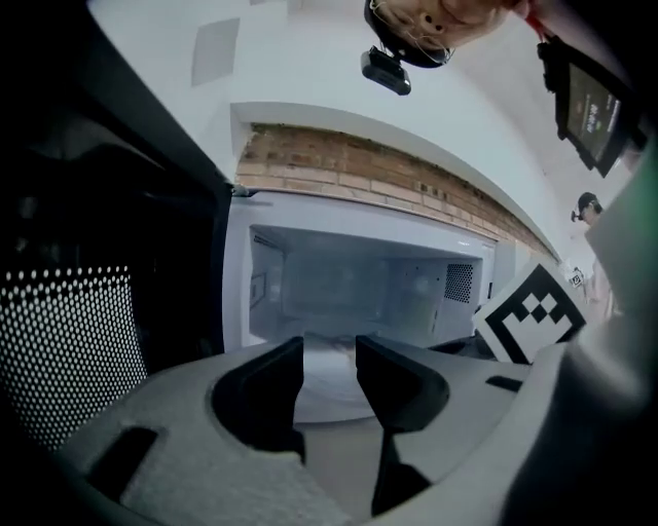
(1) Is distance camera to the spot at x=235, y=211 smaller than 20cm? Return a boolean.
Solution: True
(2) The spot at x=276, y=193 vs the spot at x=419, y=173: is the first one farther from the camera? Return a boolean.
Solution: False
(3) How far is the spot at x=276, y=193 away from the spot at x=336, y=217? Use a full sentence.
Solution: The distance from the spot at x=276, y=193 to the spot at x=336, y=217 is 5.4cm.
